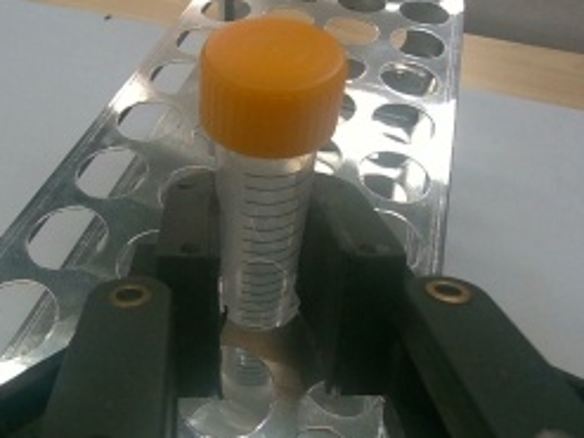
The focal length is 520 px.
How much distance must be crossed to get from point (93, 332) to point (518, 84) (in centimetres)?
35.3

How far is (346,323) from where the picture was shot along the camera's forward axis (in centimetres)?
7.7

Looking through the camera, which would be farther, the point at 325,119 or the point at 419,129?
the point at 419,129

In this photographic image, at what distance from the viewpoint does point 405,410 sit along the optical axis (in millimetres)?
76

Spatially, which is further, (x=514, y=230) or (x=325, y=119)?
(x=514, y=230)

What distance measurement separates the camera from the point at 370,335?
0.257 ft

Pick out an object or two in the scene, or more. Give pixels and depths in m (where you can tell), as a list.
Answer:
- metal rack (76, 211): 0.125 m
- clear tube (263, 233)
- orange-capped tube (265, 162): 0.070 m

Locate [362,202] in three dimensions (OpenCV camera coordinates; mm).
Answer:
(11, -3, 89)

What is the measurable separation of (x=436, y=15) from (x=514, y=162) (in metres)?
0.100

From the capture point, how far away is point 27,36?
0.298 meters

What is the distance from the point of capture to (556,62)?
375mm

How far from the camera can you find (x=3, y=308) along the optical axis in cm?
10.5

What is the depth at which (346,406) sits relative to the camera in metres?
0.089

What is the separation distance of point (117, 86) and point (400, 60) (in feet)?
0.537

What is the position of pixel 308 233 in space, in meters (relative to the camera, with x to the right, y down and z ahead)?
(0.002, 0.002, 0.088)

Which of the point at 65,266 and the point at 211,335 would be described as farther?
the point at 65,266

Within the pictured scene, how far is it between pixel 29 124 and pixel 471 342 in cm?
24.9

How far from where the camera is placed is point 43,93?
0.867 ft
